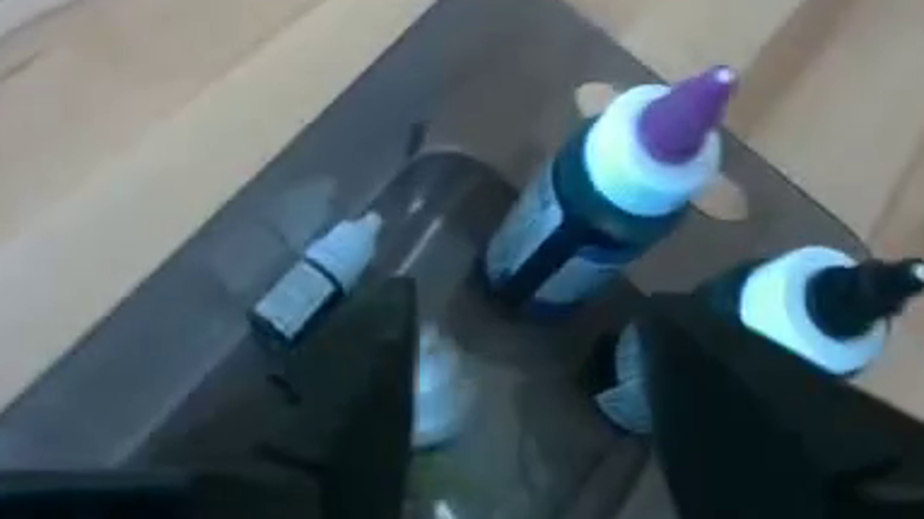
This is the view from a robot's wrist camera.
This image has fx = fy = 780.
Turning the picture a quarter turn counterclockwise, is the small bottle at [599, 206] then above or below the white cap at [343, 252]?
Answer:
Above
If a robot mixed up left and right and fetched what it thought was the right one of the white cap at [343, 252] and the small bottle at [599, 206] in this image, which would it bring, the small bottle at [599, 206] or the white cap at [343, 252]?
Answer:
The white cap
